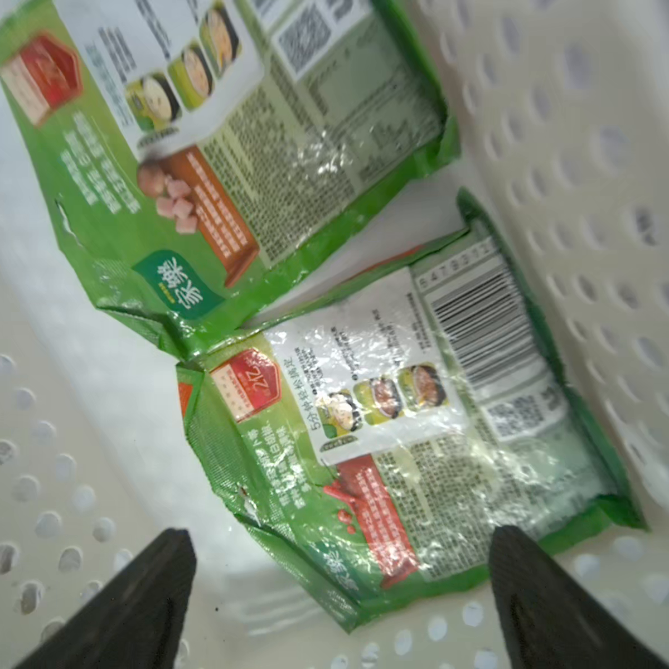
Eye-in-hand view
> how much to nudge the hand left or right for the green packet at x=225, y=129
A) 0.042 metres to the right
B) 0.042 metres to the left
B
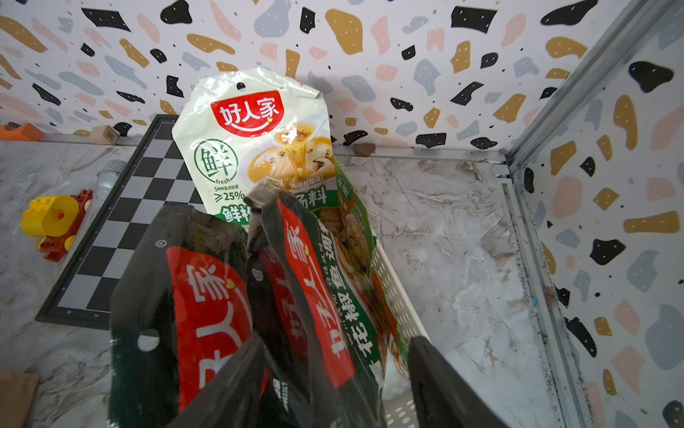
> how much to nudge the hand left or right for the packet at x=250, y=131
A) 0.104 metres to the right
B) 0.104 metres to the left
B
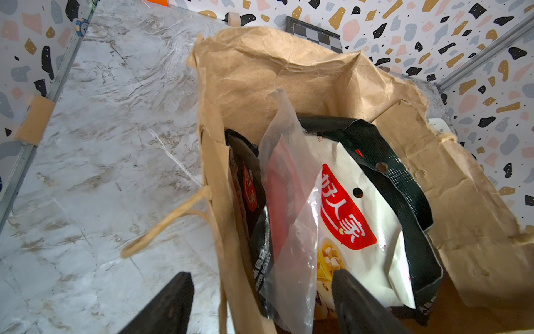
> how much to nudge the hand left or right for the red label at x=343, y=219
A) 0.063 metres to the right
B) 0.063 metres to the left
A
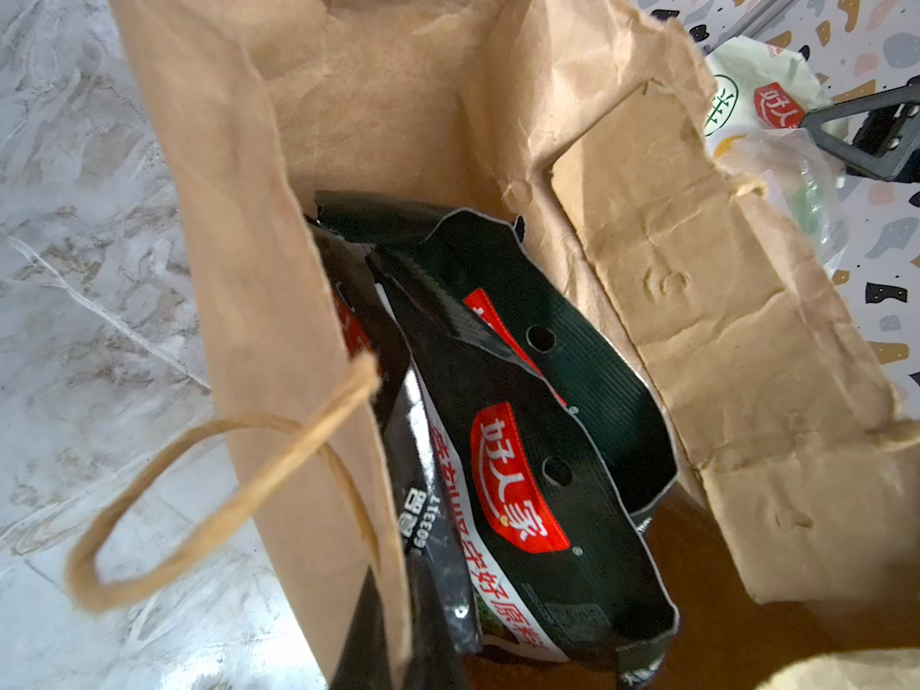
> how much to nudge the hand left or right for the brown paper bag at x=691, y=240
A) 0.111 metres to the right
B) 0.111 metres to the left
A
